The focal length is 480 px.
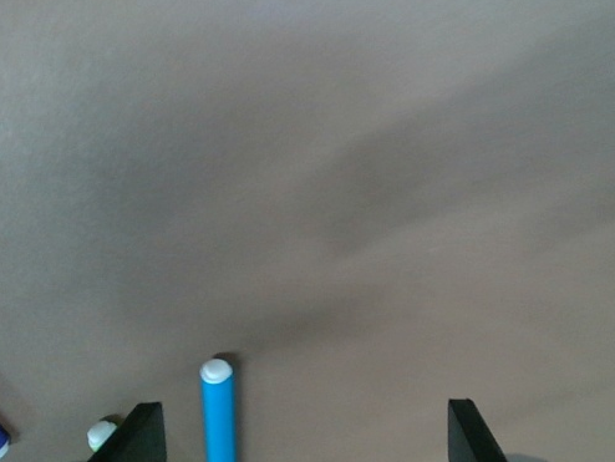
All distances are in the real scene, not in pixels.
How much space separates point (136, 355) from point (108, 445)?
0.458ft

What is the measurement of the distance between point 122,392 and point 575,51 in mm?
278

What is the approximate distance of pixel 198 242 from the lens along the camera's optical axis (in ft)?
0.751

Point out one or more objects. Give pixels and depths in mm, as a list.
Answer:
- blue marker (220, 442): 270 mm

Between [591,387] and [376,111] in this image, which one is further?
[591,387]

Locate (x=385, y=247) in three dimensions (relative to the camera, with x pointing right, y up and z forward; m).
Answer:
(0.037, -0.008, 0.228)

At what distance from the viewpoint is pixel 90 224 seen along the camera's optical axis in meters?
0.226

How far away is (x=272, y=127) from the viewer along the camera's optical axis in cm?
20.4

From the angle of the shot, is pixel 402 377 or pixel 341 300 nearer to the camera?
pixel 341 300

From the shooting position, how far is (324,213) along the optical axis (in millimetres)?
221

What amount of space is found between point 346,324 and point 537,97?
139mm

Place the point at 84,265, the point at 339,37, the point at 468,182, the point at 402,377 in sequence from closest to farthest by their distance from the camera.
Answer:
the point at 339,37 → the point at 468,182 → the point at 84,265 → the point at 402,377

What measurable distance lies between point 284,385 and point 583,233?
0.568 feet

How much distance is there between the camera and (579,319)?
24.3cm

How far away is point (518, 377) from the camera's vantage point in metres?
0.261

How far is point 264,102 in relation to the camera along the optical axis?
20.0 centimetres

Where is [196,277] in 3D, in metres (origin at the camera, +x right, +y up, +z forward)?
(-0.054, -0.022, 0.237)

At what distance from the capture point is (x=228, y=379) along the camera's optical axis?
0.256 m
